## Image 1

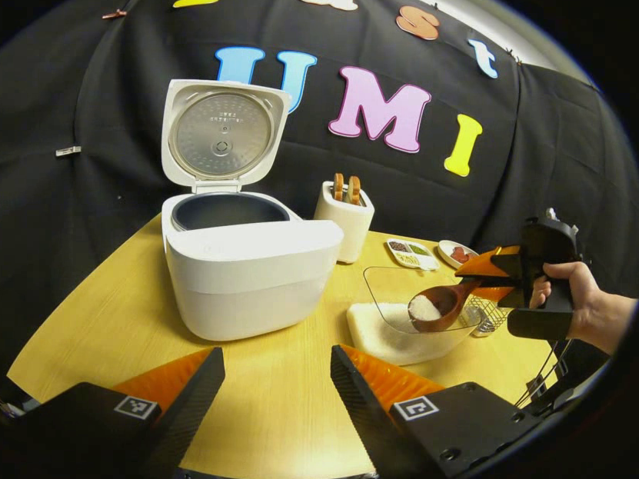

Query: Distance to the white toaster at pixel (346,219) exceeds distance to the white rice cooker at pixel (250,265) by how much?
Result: Approx. 11.7 in.
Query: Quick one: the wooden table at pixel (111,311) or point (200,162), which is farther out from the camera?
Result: Point (200,162).
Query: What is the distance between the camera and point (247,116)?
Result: Approx. 15.7 in.
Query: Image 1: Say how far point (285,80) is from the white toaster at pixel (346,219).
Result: Approx. 21.6 in.
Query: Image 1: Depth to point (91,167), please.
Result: Approx. 21.2 in.
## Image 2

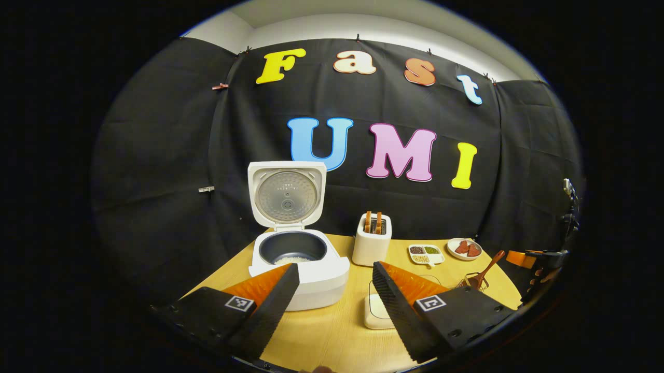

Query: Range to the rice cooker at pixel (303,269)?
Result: Approx. 11.8 in.
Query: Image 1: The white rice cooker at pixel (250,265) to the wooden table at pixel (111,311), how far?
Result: Approx. 11.3 in.
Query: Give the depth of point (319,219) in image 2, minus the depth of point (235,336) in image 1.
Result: 21.6 in.
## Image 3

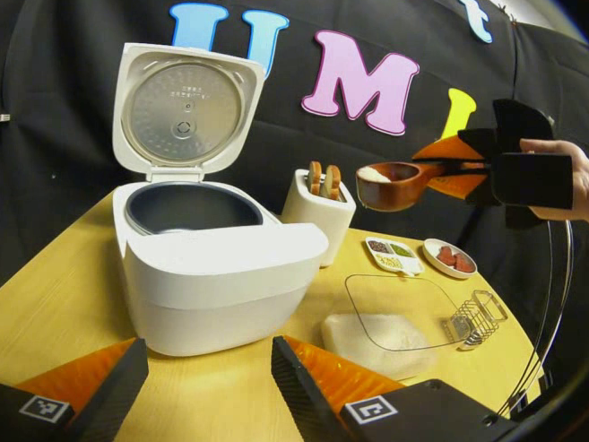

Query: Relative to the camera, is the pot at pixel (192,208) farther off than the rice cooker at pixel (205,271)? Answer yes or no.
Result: Yes.
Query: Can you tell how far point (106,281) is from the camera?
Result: Approx. 14.9 in.
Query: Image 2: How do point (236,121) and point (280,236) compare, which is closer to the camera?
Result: Point (280,236).
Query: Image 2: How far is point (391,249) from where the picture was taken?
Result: Approx. 26.0 in.
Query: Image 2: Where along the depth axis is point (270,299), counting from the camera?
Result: Approx. 3.1 in.
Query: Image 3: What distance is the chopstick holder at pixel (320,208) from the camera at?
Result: Approx. 21.4 in.
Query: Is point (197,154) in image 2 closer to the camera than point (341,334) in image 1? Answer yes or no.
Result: No.
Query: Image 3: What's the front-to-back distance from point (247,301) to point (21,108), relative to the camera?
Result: Approx. 7.7 in.
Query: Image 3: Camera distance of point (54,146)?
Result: Approx. 22.9 in.
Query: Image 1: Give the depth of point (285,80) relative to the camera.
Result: Approx. 24.5 in.
